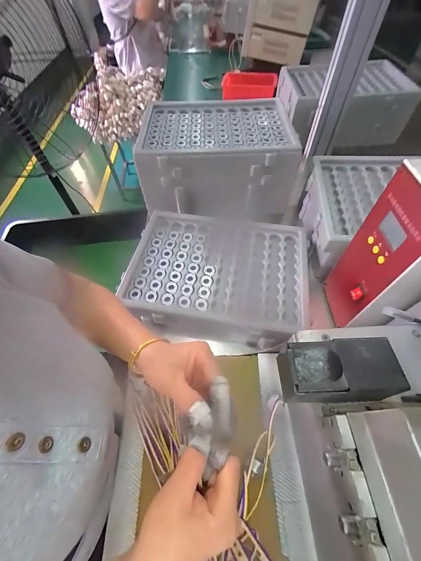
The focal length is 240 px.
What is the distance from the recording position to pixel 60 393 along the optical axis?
22.2 cm

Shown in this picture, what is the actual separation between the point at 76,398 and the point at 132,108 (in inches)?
63.17

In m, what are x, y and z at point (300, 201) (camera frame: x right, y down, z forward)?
(0.260, -0.229, 0.691)

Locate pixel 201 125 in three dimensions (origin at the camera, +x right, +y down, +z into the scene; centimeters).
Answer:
(-2.6, -42.6, 66.0)

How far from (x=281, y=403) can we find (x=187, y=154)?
53.9 centimetres

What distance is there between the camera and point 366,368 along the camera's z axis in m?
0.262

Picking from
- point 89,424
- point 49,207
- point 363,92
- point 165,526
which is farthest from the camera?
point 49,207

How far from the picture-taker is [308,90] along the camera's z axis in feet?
2.803

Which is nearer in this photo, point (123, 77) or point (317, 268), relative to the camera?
point (317, 268)

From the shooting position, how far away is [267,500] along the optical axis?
0.324m

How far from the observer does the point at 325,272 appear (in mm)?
556

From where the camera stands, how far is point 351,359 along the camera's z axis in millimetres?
268

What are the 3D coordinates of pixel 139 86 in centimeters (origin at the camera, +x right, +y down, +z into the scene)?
(-39.4, -106.7, 132.3)

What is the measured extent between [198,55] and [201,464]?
86.18 inches

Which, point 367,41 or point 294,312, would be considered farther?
point 367,41

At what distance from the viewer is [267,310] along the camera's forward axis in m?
0.486

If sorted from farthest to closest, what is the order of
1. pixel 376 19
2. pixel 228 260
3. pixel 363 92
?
1. pixel 363 92
2. pixel 376 19
3. pixel 228 260

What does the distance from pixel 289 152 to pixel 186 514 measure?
63.6 cm

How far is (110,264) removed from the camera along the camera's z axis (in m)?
0.983

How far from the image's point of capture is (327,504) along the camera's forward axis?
31.6cm

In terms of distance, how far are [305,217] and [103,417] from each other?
656mm

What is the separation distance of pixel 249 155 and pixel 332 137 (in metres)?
0.577

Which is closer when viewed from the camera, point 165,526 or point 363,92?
point 165,526
